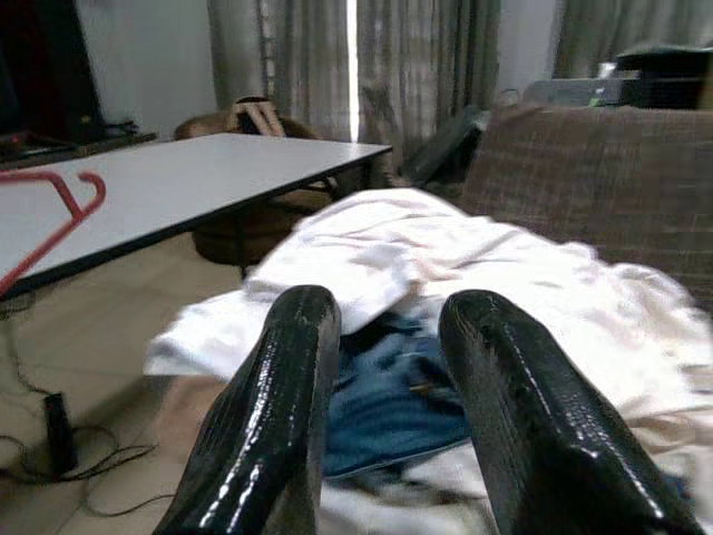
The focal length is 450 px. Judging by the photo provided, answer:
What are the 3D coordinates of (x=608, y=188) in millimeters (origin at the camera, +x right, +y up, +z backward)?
(314, 86, -556)

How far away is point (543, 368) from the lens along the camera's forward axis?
0.219ft

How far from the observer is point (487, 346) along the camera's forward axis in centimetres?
7.7

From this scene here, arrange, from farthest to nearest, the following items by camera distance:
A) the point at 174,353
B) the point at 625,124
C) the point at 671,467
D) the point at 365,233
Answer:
1. the point at 625,124
2. the point at 365,233
3. the point at 174,353
4. the point at 671,467

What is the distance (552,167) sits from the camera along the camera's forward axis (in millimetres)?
604

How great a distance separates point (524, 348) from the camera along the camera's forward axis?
0.233 ft

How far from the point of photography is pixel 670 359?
0.997ft

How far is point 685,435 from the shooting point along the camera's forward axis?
242 mm

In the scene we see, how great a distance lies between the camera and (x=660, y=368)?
28.7cm

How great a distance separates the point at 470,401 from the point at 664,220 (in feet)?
1.766

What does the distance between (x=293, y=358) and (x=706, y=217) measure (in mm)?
569

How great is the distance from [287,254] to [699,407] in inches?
11.03

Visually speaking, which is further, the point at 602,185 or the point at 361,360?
the point at 602,185

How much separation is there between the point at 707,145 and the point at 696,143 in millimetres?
11

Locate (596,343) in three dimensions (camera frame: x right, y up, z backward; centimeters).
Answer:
(15.6, -5.4, -28.9)

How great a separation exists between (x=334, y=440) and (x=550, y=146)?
1.676ft

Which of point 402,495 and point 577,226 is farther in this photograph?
point 577,226

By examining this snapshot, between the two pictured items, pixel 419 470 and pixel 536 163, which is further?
pixel 536 163

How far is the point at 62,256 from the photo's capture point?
0.603 m

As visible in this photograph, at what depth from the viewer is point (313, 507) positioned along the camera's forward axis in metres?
0.066

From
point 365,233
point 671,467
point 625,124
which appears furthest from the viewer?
point 625,124

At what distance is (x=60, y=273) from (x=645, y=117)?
0.760 metres

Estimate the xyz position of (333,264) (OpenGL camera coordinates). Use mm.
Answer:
(-15, -4, -340)
